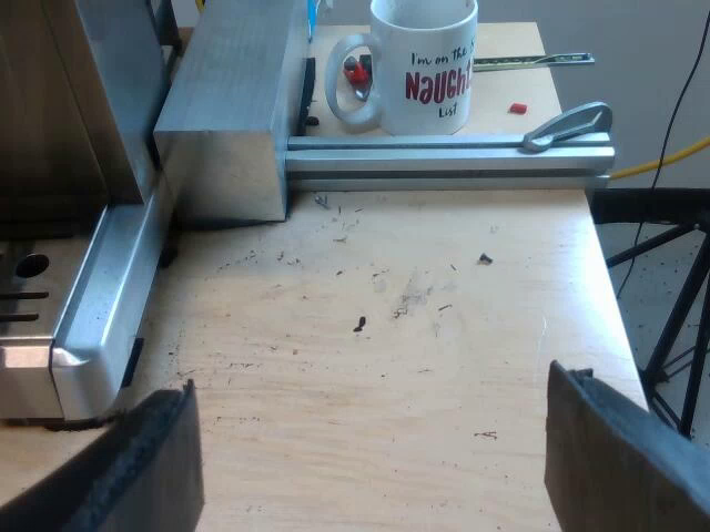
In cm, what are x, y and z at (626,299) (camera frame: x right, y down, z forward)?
(57.8, 4.8, 150.8)

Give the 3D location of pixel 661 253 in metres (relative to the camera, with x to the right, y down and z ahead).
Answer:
(0.695, -0.058, 1.601)

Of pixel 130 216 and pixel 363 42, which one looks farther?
pixel 363 42

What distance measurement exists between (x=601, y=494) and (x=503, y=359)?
310 mm

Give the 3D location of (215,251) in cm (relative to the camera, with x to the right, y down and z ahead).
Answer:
(-10.5, -1.9, 47.7)

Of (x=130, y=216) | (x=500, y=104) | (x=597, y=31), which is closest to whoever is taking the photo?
(x=130, y=216)

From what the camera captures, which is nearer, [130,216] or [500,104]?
[130,216]

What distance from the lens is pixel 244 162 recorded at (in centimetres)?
45.4

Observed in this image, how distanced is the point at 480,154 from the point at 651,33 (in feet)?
3.060

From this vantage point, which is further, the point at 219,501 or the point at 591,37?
the point at 591,37

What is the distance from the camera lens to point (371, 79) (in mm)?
602

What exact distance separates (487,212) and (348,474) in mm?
228

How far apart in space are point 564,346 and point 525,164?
0.150 m

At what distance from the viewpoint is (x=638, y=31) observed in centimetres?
123.6

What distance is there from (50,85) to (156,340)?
0.158 m

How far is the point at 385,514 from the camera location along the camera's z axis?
0.338 m

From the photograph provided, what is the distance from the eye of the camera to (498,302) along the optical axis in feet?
1.424

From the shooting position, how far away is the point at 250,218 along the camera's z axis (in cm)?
49.1

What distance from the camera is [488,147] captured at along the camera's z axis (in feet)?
1.646

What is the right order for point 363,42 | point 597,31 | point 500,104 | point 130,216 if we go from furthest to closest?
point 597,31 > point 500,104 > point 363,42 > point 130,216

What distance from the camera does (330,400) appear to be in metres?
0.386

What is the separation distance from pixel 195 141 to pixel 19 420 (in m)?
0.197

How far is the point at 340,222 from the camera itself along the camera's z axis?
1.618 ft
